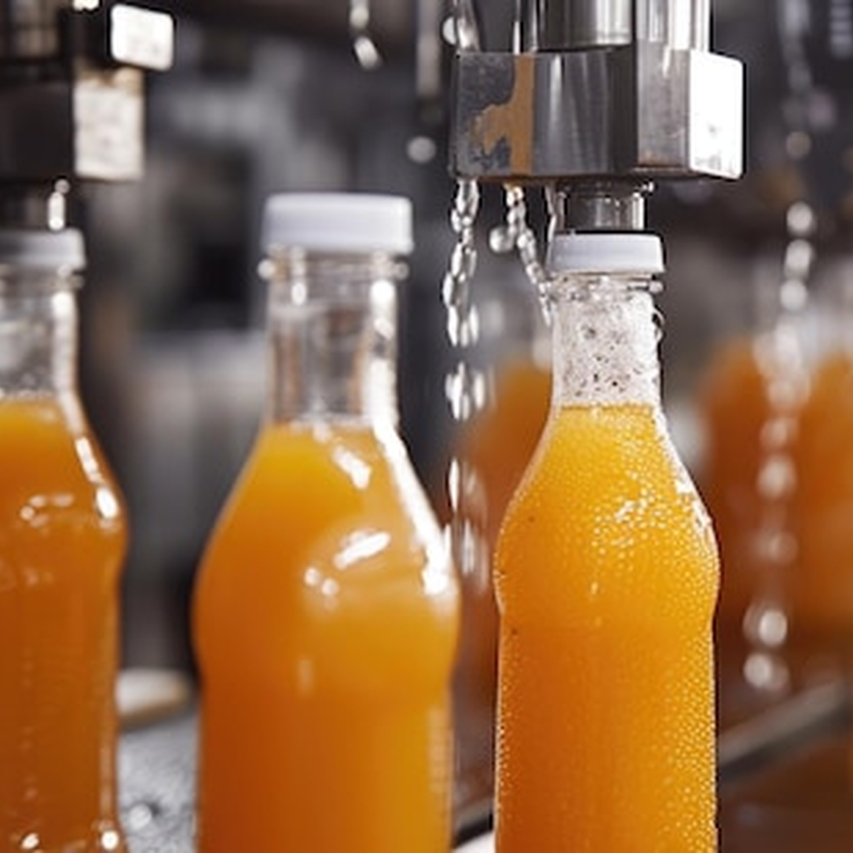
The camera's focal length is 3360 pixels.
Taking its longest dimension, the white bottle cap near (339,224) measures about 3.7 cm.
